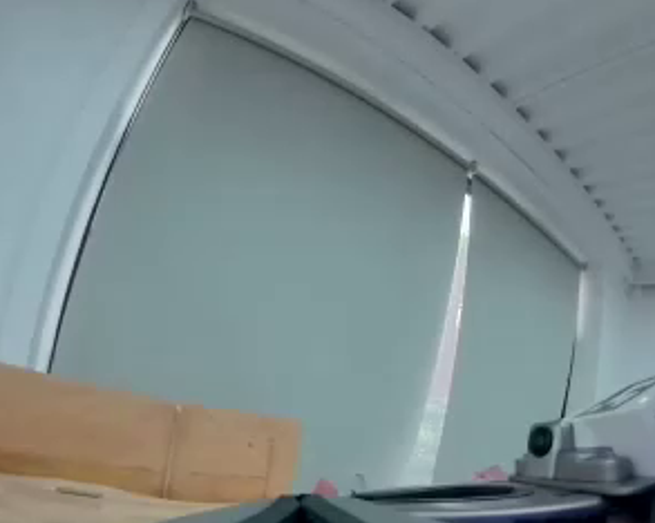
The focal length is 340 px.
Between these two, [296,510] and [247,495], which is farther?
[247,495]

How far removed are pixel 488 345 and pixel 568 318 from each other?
135.9cm

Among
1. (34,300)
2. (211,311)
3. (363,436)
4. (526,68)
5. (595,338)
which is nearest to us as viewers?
(34,300)

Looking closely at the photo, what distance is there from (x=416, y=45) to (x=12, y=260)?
211.3cm

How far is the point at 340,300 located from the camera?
151.3 cm

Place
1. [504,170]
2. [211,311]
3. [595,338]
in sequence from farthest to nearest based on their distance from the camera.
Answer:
[595,338], [504,170], [211,311]

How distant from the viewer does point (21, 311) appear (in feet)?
2.40

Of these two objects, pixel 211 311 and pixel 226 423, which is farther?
pixel 211 311

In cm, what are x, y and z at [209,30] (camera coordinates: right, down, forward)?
(-53.2, -111.5, 145.0)

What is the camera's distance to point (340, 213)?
1.60 m

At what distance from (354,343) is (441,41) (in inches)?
72.62

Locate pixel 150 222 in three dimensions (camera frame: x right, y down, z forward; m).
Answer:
(-0.643, -0.163, 1.167)

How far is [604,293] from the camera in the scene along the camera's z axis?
2.78 m

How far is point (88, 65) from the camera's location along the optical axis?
97.8 cm

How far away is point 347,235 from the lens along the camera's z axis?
159.4cm

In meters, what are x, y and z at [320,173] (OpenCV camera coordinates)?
(-0.029, -0.411, 1.581)

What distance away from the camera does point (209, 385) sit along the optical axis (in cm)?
114.8

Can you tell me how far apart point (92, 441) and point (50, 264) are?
1.708 feet

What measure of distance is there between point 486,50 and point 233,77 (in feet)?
4.86

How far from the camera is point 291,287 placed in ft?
4.60

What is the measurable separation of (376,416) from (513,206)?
1890 millimetres

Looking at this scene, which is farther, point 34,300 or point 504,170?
point 504,170

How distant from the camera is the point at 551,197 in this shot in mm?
2465
